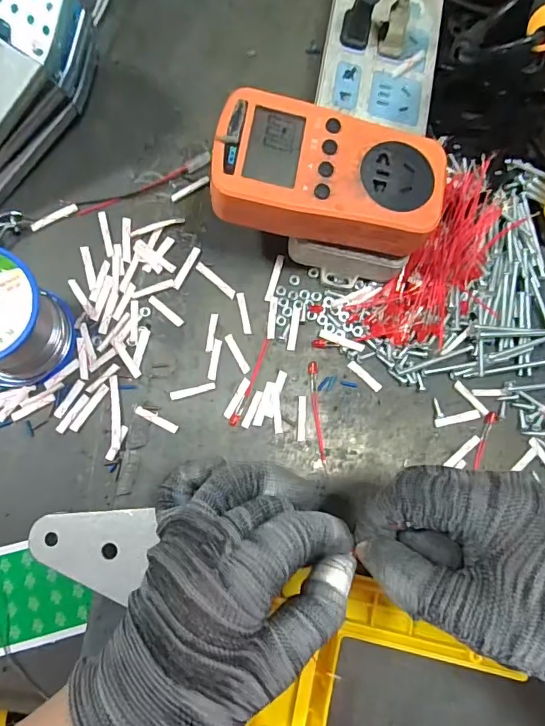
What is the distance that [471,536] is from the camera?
0.632ft

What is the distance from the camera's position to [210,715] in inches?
6.79

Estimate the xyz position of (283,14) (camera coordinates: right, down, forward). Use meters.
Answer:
(0.008, -0.261, 0.378)

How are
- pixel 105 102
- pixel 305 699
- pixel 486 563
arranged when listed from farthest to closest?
pixel 105 102 > pixel 305 699 > pixel 486 563

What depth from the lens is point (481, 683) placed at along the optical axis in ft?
0.925

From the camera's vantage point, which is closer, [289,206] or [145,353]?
[289,206]

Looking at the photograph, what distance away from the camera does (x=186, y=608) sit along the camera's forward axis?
0.562 ft

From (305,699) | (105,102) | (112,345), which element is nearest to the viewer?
(305,699)

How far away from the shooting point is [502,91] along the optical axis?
13.99 inches

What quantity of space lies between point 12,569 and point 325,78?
0.370 meters

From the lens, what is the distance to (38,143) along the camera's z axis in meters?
0.320

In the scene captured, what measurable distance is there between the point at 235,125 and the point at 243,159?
0.066 ft

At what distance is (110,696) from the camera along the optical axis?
0.597ft

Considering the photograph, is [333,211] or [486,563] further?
[333,211]

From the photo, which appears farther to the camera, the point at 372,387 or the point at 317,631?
the point at 372,387

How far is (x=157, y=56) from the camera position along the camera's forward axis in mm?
362

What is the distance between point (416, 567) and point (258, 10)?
40.3cm

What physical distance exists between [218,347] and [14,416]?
0.136 m

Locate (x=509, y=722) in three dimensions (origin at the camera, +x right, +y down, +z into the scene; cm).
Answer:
(14.7, 22.3, 27.5)

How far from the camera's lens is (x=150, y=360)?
0.308m

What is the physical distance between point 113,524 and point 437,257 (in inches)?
10.42

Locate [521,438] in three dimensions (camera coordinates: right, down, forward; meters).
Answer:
(0.167, 0.052, 0.315)

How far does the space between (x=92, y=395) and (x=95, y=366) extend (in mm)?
19
